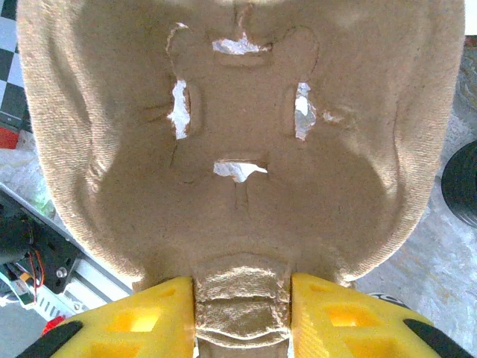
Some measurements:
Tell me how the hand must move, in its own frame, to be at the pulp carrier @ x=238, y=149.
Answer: Left: 0.1 cm, up: 3.6 cm and forward: 3.1 cm
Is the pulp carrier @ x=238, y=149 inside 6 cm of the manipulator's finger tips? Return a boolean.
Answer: True
